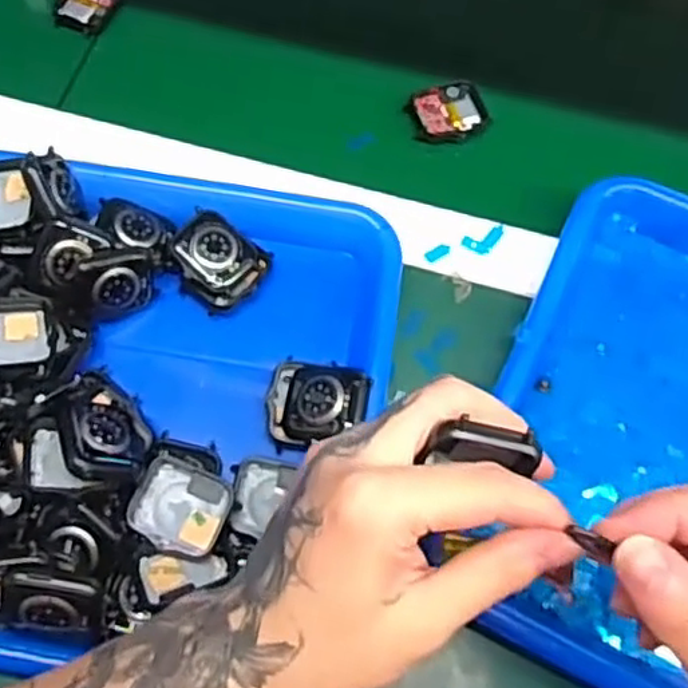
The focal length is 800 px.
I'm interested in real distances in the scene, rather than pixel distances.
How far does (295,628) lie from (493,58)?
0.544 meters

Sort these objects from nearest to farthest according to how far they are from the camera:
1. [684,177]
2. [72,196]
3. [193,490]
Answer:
[193,490] < [72,196] < [684,177]

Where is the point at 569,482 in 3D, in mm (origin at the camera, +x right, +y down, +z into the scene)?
(106, 65, 403)

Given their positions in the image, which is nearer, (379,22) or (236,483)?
(236,483)

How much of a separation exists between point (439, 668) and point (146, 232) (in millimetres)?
256

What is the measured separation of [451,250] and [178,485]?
199mm

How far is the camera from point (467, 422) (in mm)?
272

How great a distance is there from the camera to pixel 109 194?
425 millimetres

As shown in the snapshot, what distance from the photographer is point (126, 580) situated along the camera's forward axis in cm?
35.9

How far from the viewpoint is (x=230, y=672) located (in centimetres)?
27.4

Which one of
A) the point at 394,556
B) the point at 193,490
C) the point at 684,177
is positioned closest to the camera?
the point at 394,556

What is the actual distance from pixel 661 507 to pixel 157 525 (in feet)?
0.690

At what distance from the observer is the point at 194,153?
0.721 metres

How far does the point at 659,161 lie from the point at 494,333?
0.308m

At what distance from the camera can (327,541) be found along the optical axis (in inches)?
10.20

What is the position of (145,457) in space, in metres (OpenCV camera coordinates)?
(-0.092, 0.051, 0.365)

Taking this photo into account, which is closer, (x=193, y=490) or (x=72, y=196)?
(x=193, y=490)

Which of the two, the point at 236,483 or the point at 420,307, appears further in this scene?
the point at 420,307

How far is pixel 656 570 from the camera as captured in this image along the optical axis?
0.255 metres

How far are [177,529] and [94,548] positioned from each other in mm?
37

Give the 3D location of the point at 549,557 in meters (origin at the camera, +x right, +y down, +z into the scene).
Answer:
(0.065, 0.068, 0.274)

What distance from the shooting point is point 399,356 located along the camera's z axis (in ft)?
1.401

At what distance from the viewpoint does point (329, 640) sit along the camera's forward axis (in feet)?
0.862
